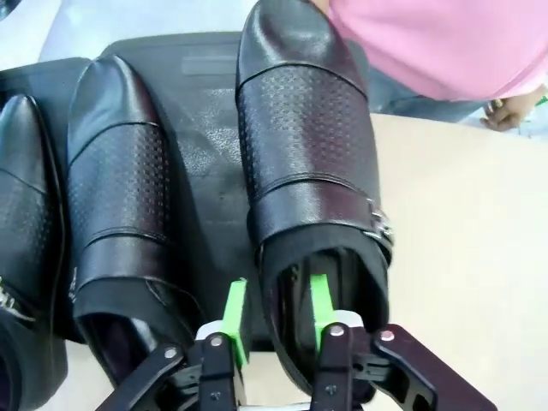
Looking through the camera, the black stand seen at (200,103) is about 21.1 cm away.
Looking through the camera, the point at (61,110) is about 20.0 cm away.
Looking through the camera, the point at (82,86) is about 18.7 cm away.
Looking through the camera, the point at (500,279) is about 32.4 cm away.
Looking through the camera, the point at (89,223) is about 15.5 cm away.
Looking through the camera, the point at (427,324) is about 31.5 cm away.
